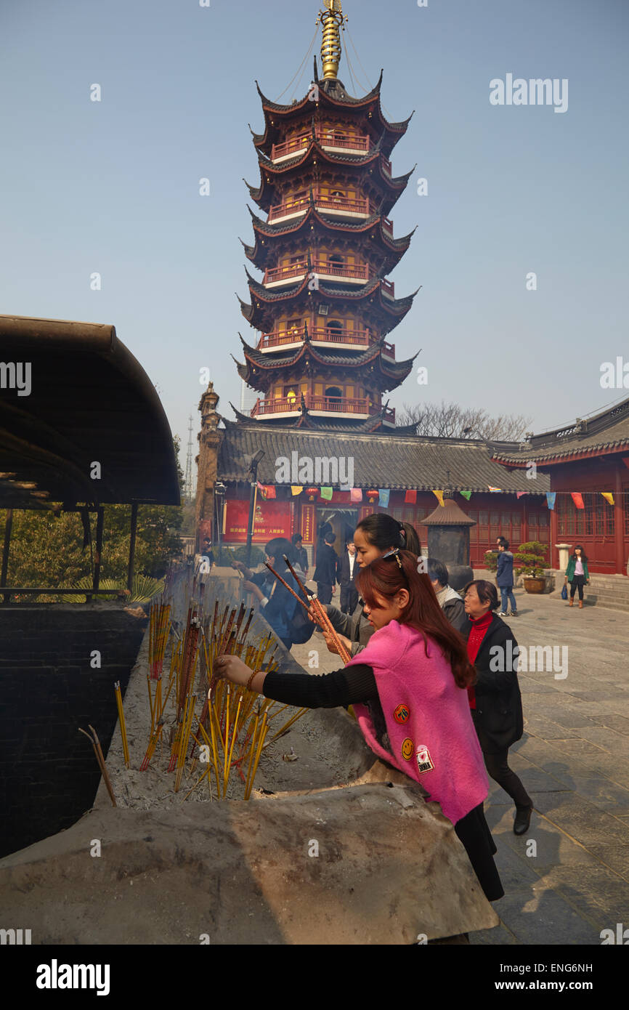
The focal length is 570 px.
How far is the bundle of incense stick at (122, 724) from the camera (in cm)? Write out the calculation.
Edges: (116, 681), (127, 768)
Real span ~ 32.7 cm
Apparent span = sqrt((127 - 116)**2 + (768 - 681)**2) = 88 px
Depth = focal length * real span / apparent span = 570 * 32.7 / 88 = 211.8 cm
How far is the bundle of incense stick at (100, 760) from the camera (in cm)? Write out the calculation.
Edges: (81, 727), (116, 807)
Real span ~ 26.4 cm
Apparent span = sqrt((116 - 81)**2 + (807 - 727)**2) = 87 px
Depth = focal length * real span / apparent span = 570 * 26.4 / 87 = 173.0 cm
